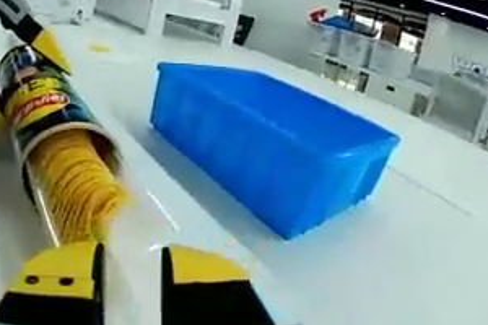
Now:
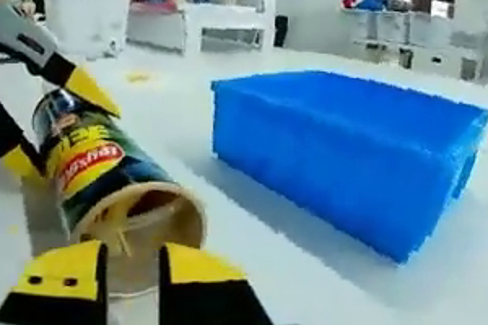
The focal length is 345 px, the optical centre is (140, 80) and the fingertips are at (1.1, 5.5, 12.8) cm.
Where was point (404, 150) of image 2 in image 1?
[311, 152]
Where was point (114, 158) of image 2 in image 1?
[61, 103]
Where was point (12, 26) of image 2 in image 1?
out of view
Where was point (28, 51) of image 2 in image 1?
[5, 8]
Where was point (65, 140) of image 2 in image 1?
[25, 86]
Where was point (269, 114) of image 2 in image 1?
[202, 99]
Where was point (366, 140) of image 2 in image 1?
[282, 137]
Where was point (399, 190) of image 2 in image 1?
[299, 183]
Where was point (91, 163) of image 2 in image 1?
[44, 104]
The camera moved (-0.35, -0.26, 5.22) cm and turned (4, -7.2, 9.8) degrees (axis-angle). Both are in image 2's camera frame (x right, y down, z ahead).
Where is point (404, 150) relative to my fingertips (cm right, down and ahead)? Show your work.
In image 1: (311, 152)
Lens distortion: too large to triangulate
Estimated depth ~ 14.7 cm
Right of the camera ~ 14.6 cm
Down from the camera ~ 3.9 cm
From the fingertips = (right, down, depth) - fingertips = (14.6, 3.9, 14.7) - (1.1, 5.5, 12.8) = (13.5, -1.6, 1.9) cm
Between the fingers? no
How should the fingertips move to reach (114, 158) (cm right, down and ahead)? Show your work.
In image 1: (61, 103)
Lens distortion: small
Corrected for the turn = (61, 103) rotated by (-4, 7.2, -9.8) degrees = (112, 136)
Shift in y = 136 - 158 = -22 px
Pixels from centre = 136 - 80 = 56 px
Depth = (focal length * move down - pixels from centre * move ahead) / shift = (345 * (-0.26) - 56 * 5.22) / (-22) = (-89.7 - 292.32) / (-22) = -382.02 / (-22) = 17.4 cm
Right of the camera = (x - centre x) * depth / focal length = (114 - 140) * 17.4 / 345 = -1.3 cm
Down from the camera = (y - centre y) * depth / focal length = (158 - 80) * 17.4 / 345 = 3.9 cm
From the fingertips = (right, down, depth) - fingertips = (-1.3, 3.9, 17.4) - (1.1, 5.5, 12.8) = (-2.4, -1.6, 4.6) cm
Between the fingers? no
